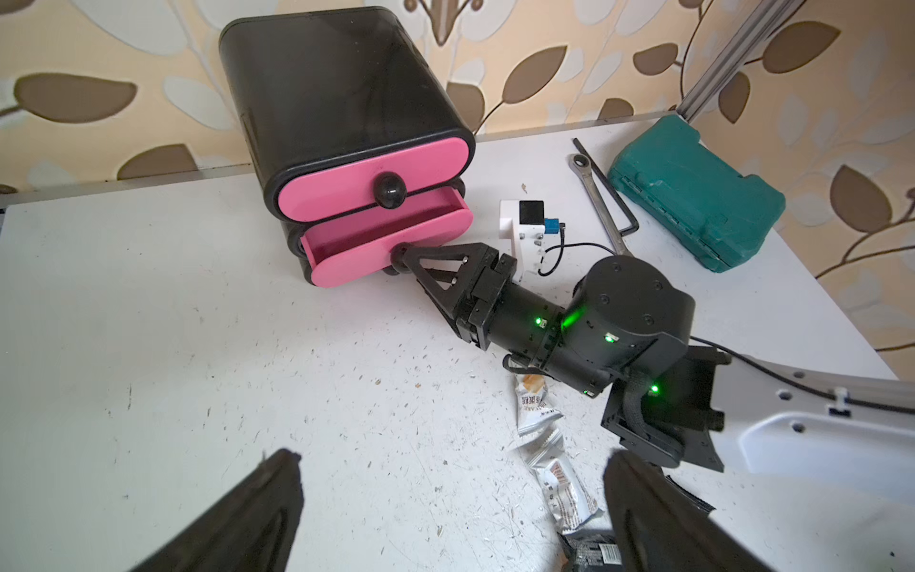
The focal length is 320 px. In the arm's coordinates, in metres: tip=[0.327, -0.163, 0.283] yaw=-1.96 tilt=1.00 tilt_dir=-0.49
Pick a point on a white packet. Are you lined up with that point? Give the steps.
White packet: pixel (573, 507)
Where the gripper would land, going straight down: (413, 474)
Gap right in the image ≈ 0.161 m
Gap up in the image ≈ -0.026 m
Image right, in the arm's axes = (cos(yaw), sin(yaw)) = (cos(-1.96), sin(-1.96)) = (-0.379, -0.925)
Image up, in the arm's axes = (-sin(yaw), cos(yaw)) = (0.925, -0.379)
Move = gap right · image right + gap up · image up = 0.161 · (-0.379, -0.925) + (-0.026) · (0.925, -0.379) = (-0.085, -0.139) m
Target = tip + move = (0.327, -0.163) + (-0.085, -0.139) = (0.242, -0.302) m
Distance to move = √((-0.085)² + (-0.139)²) = 0.163 m
Lined up (within 0.02 m)? 0.163 ≥ 0.02, so no
